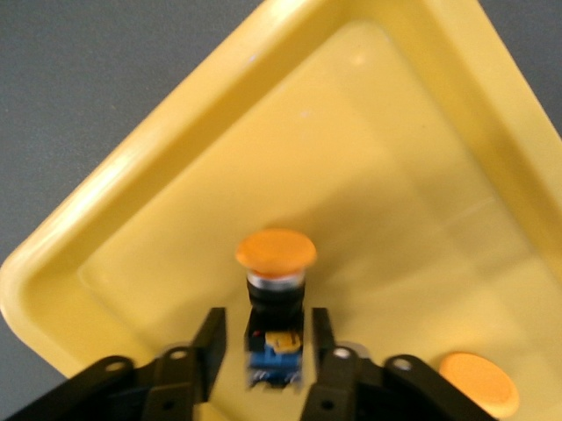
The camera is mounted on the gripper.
Operator: The orange-yellow-capped button at x=274, y=253 to the yellow tray at x=379, y=127, how far? No need to be exact. Say it as you would aloud.
Robot: eight centimetres
Operator: Tell me the width of the orange-yellow-capped button at x=274, y=253 in the real world. No need to be exact. Say it as you would aloud.
Robot: four centimetres
Operator: How far is the orange-yellow-capped button at x=274, y=253 from me, looking through this camera? No need to be exact. Say it as you would aloud.
Robot: sixteen centimetres
